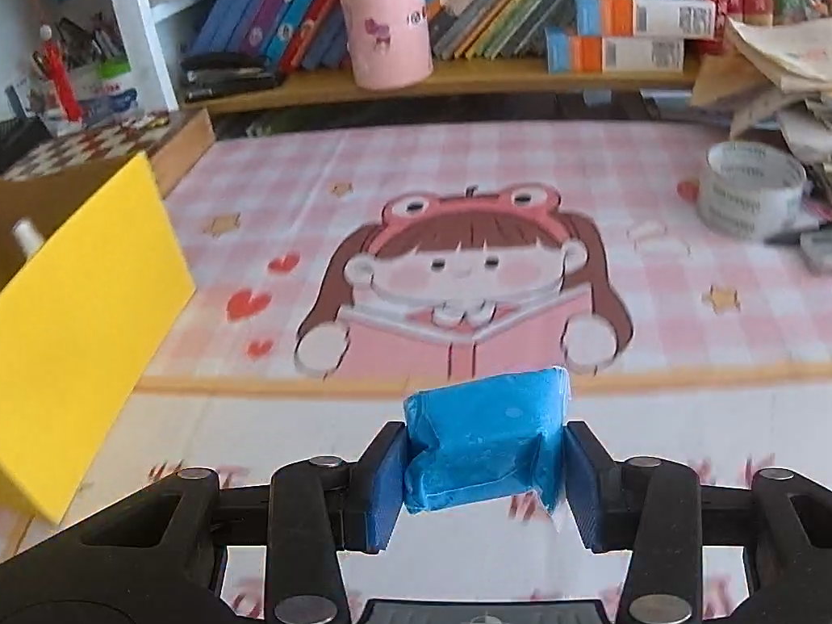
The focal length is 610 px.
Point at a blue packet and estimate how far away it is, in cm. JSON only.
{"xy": [488, 438], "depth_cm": 12.2}
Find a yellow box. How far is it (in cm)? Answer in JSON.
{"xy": [76, 321], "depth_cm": 28.5}
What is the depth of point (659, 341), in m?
0.341
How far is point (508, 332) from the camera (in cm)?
35.7
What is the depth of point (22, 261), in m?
0.413
